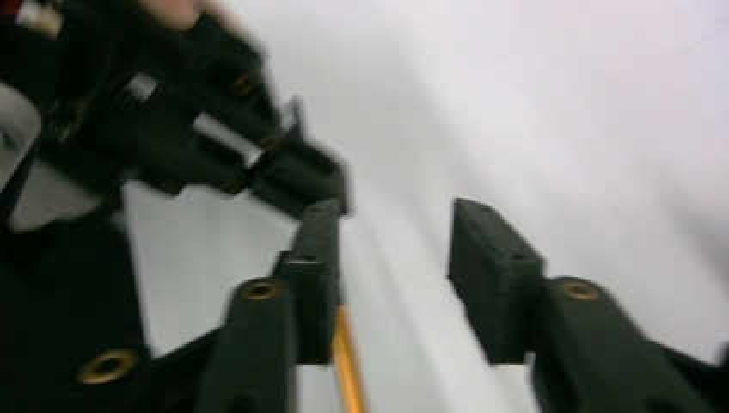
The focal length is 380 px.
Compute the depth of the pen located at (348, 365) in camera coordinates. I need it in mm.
The pen located at (348, 365) sits about 189 millimeters away.
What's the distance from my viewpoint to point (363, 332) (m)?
Roughly 0.196 meters.
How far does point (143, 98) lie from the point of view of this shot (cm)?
That's 11.7 centimeters.
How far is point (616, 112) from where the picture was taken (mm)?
Maybe 224 millimeters.
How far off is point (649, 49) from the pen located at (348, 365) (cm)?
They're about 26.8 centimeters apart.
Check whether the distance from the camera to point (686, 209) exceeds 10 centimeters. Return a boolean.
true
